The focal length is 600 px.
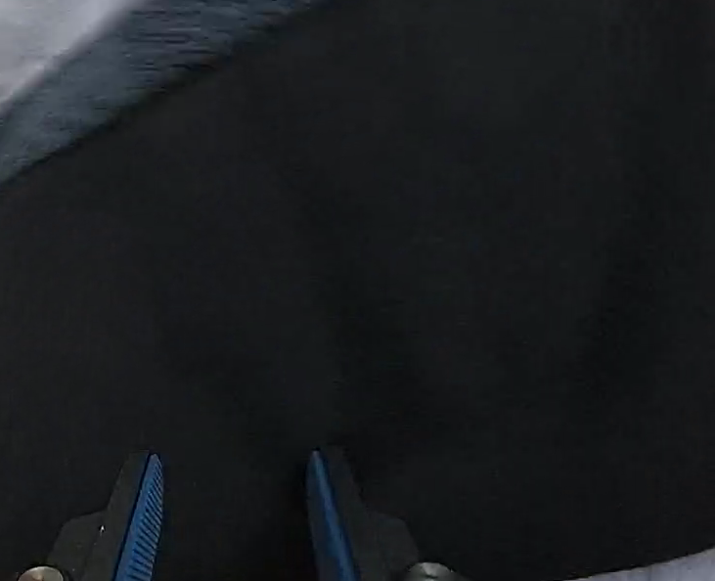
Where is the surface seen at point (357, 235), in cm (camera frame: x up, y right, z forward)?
(1.2, 0.0, 12.7)

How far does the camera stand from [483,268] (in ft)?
0.374

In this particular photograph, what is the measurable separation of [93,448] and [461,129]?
0.126 meters

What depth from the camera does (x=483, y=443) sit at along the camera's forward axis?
0.111m

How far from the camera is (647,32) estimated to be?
0.104 m

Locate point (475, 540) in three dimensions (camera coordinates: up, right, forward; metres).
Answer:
(-0.047, 0.024, 0.107)

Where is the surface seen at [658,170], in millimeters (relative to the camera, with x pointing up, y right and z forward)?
(22, 58, 102)

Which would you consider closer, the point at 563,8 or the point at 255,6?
the point at 563,8

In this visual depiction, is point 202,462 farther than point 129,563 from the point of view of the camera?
Yes

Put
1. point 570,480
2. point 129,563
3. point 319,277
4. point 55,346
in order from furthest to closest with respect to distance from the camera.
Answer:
point 55,346 → point 319,277 → point 570,480 → point 129,563

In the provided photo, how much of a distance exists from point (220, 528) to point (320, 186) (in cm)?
8.1

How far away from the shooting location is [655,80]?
0.338 ft

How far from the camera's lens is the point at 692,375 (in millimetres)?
96

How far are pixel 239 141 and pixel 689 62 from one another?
0.345 ft

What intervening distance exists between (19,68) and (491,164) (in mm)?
183

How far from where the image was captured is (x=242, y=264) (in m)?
0.139

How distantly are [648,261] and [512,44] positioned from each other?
5.2 centimetres

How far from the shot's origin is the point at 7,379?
6.79 inches

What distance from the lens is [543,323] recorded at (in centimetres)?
10.9

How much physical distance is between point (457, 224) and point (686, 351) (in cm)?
5.1

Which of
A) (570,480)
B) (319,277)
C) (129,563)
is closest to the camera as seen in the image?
(129,563)

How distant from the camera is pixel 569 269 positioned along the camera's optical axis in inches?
4.23

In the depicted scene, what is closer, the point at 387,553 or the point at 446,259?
the point at 387,553
